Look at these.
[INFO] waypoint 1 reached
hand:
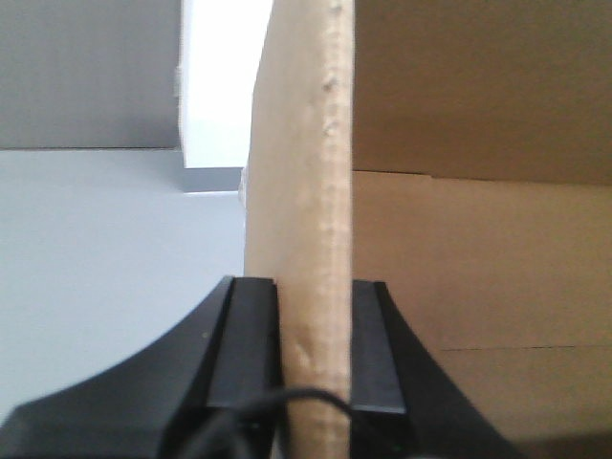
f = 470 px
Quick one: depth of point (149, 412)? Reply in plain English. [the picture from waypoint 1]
Roughly 0.059 m.
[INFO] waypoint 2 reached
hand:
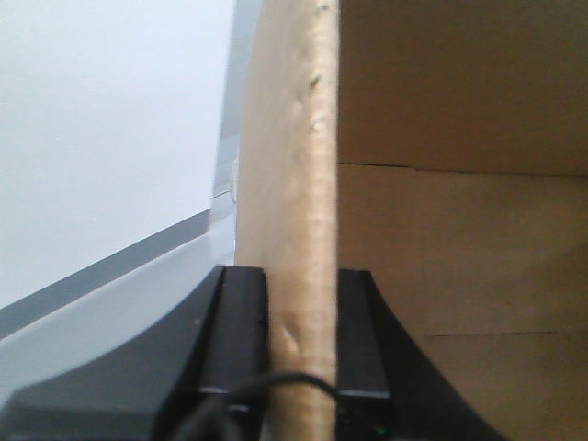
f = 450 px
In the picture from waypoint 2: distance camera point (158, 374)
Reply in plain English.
The camera is 0.066 m from point (158, 374).
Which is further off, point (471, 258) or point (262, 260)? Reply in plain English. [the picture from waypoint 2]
point (471, 258)
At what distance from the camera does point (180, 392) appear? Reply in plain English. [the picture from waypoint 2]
That's 0.064 m.
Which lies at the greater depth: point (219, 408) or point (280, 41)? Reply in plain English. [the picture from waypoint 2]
Point (280, 41) is farther.
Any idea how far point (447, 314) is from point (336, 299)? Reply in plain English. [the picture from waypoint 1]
0.292 m
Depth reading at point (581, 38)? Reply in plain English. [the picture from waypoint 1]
About 0.176 m from the camera.
